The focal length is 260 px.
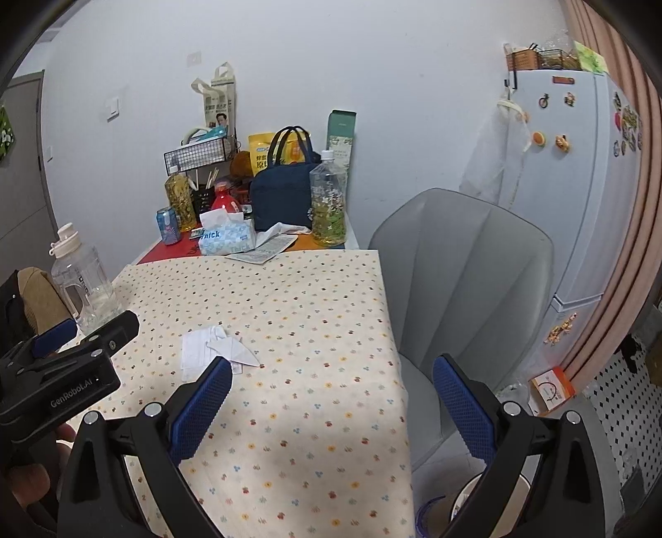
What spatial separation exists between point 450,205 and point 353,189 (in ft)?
1.655

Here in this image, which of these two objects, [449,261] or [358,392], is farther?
[449,261]

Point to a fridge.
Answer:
(579, 186)

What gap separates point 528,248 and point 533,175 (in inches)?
24.40

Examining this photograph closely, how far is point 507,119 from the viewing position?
710 mm

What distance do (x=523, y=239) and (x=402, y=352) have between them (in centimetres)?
46.2

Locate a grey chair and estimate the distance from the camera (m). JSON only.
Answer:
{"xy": [459, 289], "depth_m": 0.543}

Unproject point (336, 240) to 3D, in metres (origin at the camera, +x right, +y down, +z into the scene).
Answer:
(0.013, -0.109, 0.632)

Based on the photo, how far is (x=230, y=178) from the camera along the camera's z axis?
2.799 feet

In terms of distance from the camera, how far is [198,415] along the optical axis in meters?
0.075

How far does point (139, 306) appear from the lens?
0.435 meters

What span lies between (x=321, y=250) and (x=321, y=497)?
0.493 meters

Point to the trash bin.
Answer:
(467, 492)

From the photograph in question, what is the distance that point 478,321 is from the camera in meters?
0.483

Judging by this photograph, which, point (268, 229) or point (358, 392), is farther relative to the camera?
point (268, 229)

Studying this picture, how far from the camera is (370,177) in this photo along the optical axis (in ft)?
3.122

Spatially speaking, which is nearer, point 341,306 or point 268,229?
point 341,306

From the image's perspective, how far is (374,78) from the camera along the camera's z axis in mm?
716

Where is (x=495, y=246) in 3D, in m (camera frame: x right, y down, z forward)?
(0.353, -0.080, 0.459)

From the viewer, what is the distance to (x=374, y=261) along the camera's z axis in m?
0.565
